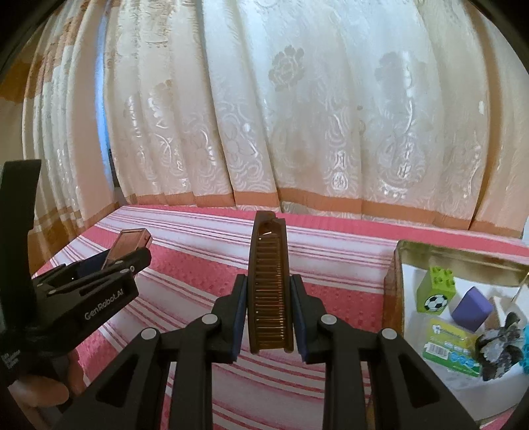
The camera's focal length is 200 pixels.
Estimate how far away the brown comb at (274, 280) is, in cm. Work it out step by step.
True size ≈ 2.3 cm
Edge pixels: (248, 282), (289, 280)
Size in the image = √((289 - 248)² + (282 - 280)²) = 41 px
Distance from the camera = focal length × true size / size in the image = 200 × 2.3 / 41 = 11.2 cm
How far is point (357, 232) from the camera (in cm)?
30.5
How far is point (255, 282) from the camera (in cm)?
11.4
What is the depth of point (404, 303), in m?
0.12
